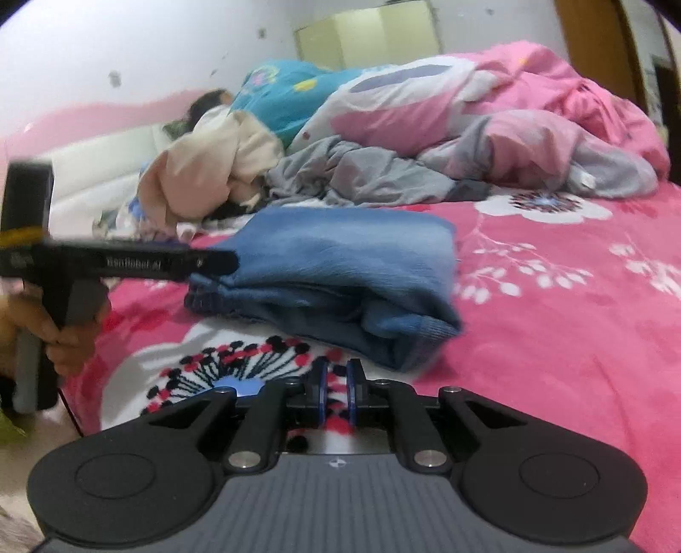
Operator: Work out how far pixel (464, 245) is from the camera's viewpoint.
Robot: 0.322 meters
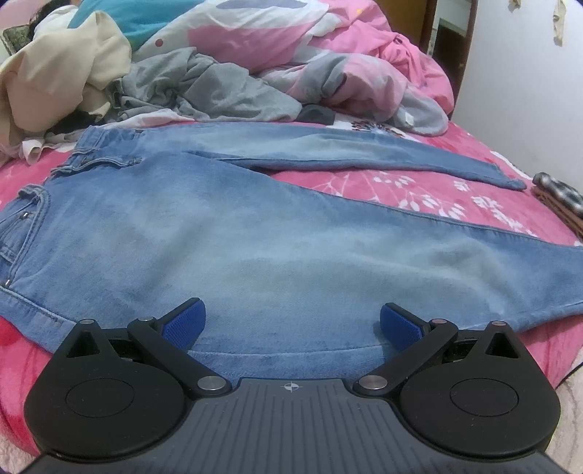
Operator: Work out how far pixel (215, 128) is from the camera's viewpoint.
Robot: 0.398 meters
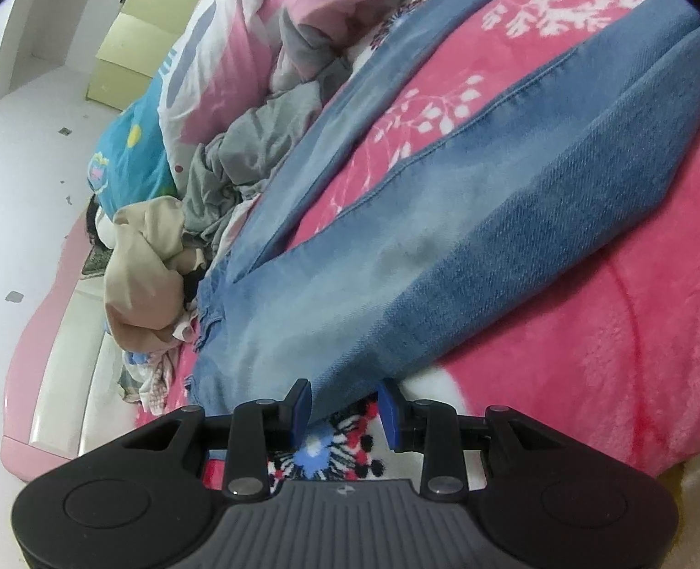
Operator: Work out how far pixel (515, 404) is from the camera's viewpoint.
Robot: 0.113 meters
